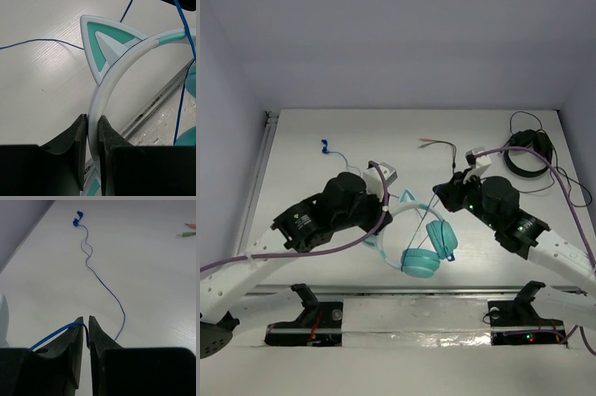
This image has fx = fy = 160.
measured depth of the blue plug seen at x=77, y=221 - 0.575 m
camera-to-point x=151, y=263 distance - 0.407 m
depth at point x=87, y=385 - 0.338 m
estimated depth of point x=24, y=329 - 0.461 m
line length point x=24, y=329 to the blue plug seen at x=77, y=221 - 0.412 m
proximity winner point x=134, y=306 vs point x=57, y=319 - point x=134, y=306
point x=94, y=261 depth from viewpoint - 0.474 m
